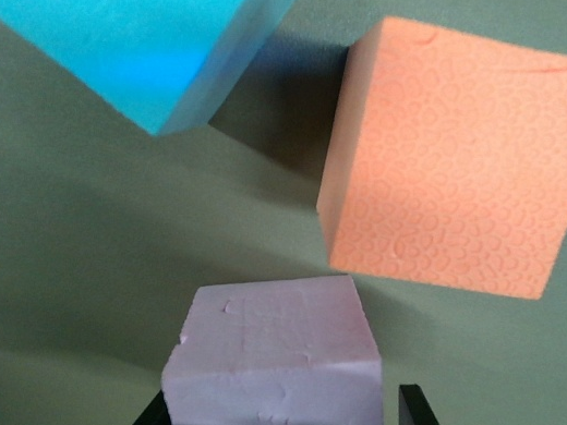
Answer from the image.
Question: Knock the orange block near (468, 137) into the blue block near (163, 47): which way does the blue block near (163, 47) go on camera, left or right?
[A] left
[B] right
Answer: A

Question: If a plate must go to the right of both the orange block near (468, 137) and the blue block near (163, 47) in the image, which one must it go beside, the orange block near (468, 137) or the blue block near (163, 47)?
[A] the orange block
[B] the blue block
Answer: A

